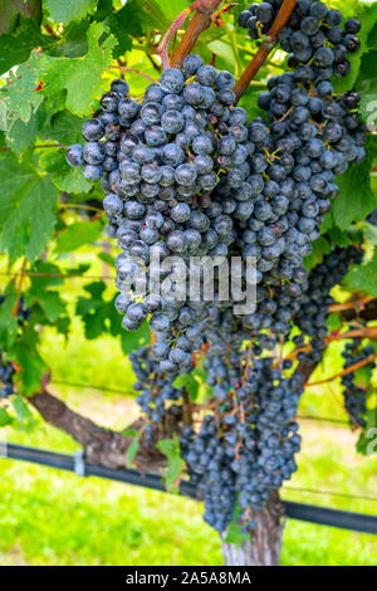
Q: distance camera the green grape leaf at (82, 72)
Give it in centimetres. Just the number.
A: 56.5
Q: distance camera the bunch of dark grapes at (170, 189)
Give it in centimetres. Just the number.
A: 52.3
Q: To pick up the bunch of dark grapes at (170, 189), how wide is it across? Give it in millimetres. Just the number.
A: 121
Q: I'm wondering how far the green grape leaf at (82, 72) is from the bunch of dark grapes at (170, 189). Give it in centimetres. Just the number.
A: 11.2
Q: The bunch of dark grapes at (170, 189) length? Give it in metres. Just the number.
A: 0.200
